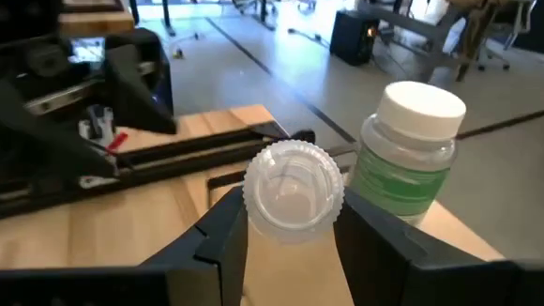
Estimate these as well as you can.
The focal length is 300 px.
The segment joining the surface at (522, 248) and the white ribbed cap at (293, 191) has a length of 1866 mm.
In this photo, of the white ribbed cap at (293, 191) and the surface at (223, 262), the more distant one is the white ribbed cap at (293, 191).
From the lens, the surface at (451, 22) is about 2679 mm away.
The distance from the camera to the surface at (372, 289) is 77 mm.
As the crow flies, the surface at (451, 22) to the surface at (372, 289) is 3272 mm.
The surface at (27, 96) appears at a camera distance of 186 mm.
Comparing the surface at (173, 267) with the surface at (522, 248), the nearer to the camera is the surface at (173, 267).
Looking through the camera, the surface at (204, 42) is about 3613 mm away.
